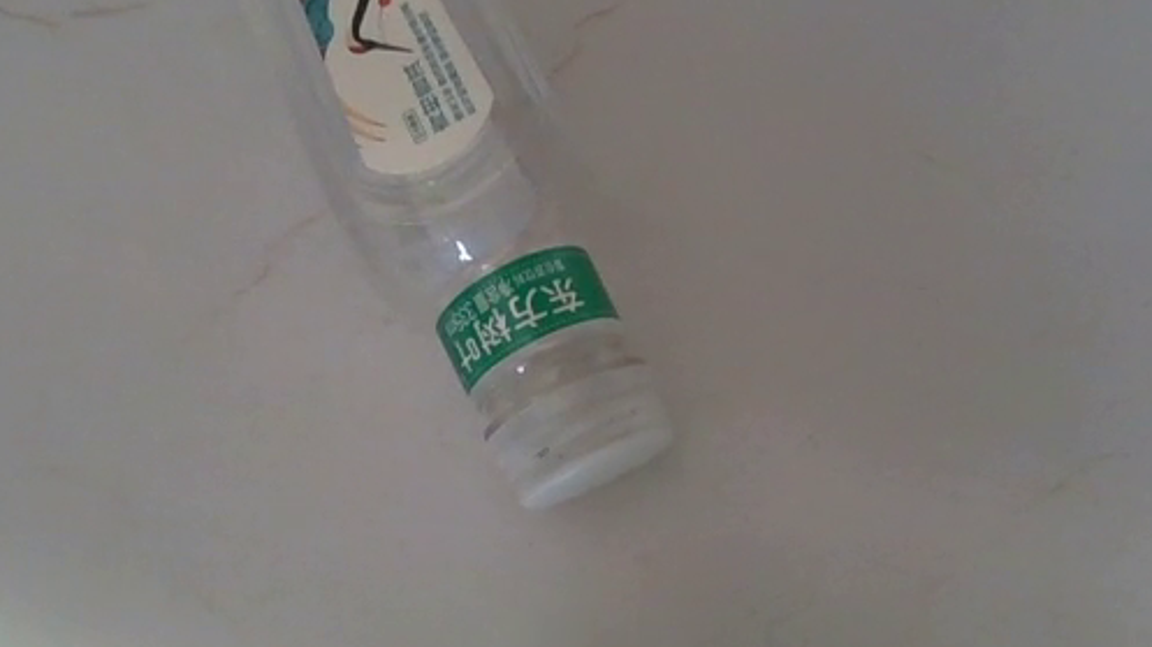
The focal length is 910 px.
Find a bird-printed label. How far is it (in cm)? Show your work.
Location: (406, 75)
Edges: (321, 55), (441, 4)
Size in pixels = sqrt((441 - 321)**2 + (55 - 4)**2) = 130 px
Real size ~ 2.9 cm
Distance from the camera = focal length * real size / size in pixels = 910 * 2.9 / 130 = 20.3 cm
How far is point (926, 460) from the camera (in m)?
0.217
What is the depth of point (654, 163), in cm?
24.4
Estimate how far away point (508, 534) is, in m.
0.240
